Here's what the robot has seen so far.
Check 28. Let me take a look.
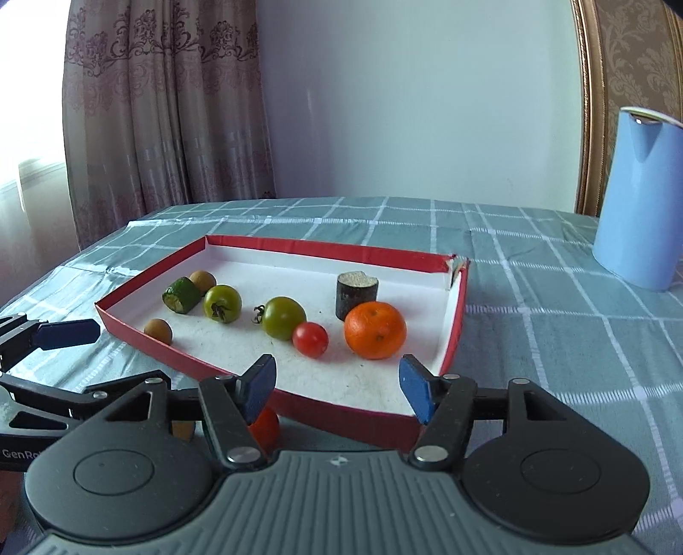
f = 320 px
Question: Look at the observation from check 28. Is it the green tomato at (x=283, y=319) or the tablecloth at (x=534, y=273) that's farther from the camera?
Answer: The tablecloth

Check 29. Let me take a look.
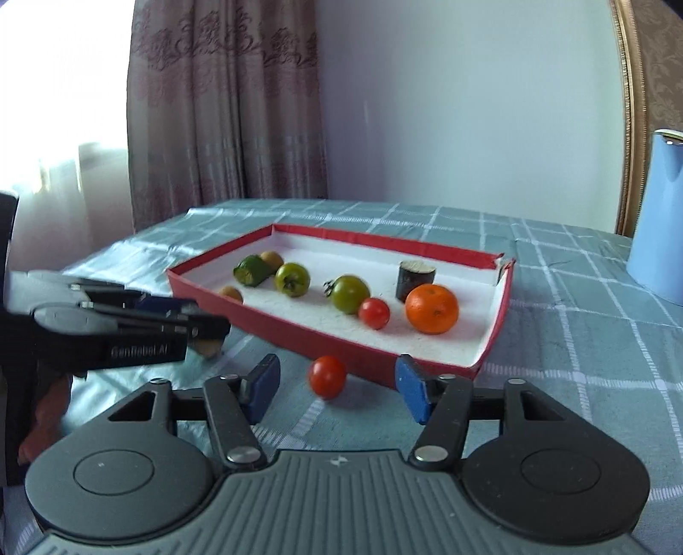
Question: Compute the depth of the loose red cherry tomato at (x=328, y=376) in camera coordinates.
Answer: 0.192 meters

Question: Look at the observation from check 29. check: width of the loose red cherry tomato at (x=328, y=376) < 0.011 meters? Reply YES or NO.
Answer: NO

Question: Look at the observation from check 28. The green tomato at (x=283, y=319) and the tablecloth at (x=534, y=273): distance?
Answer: 0.285 meters

